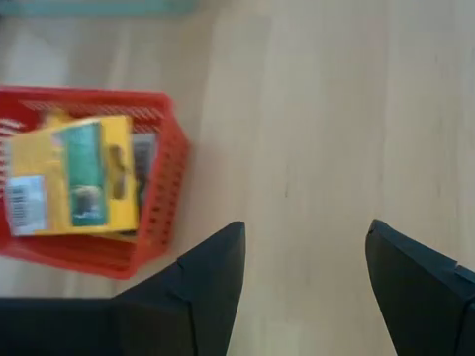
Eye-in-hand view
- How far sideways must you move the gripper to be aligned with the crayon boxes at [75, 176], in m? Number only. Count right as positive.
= -0.136
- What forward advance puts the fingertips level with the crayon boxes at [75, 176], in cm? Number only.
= 9.2
